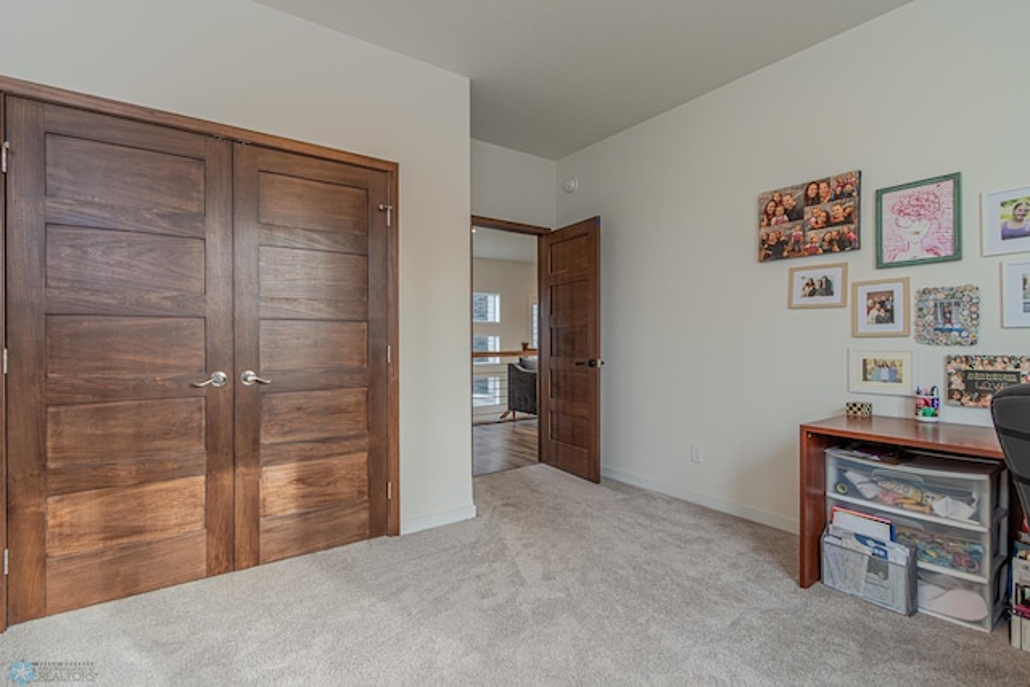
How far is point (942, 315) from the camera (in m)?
2.242
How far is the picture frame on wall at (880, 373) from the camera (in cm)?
244.9
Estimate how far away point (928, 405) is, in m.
2.234
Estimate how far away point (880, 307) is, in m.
2.463
